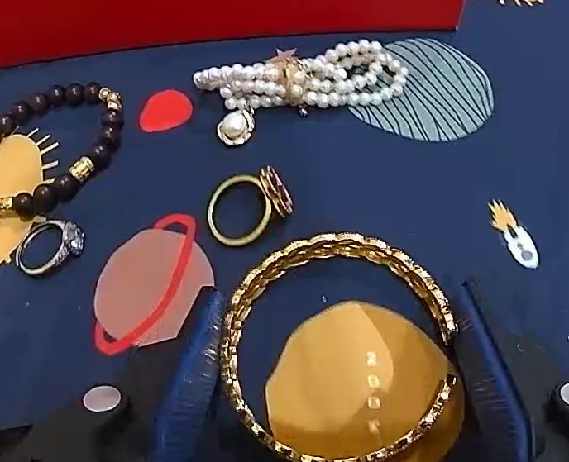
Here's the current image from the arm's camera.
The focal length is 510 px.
Question: Which is closest to the camera between the surface at (234, 326) and the surface at (425, 25)?
Answer: the surface at (234, 326)

Question: Which is closest to the camera between the surface at (131, 418) and the surface at (308, 429)?
Answer: the surface at (131, 418)

Question: Which is closest to the camera between the surface at (259, 350) and the surface at (318, 154)?
Answer: the surface at (259, 350)

Question: From the camera, how far is the surface at (538, 32)? Answer in millimeters.
Answer: 171 mm

Question: How far is it from the surface at (234, 326) over to the surface at (425, 25)? Answer in millimeters.
Answer: 126 mm

Question: If you measured straight from the surface at (131, 418) to the surface at (259, 350) with a ruler, what would you get? Answer in millimeters.
Answer: 50 mm

